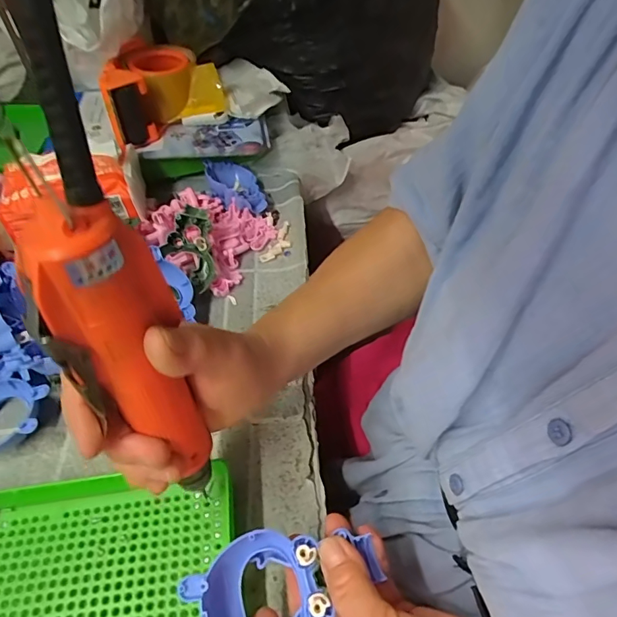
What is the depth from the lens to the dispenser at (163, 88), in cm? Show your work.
Edge pixels: (107, 111), (213, 64)
Physical size parallel to the image plane ~ 13.4 cm
Size in the image = sqrt((213 - 107)**2 + (111 - 64)**2) = 116 px
Focal length ~ 450 px
Distance from the camera = focal length * physical size / size in the image = 450 * 13.4 / 116 = 52.0 cm
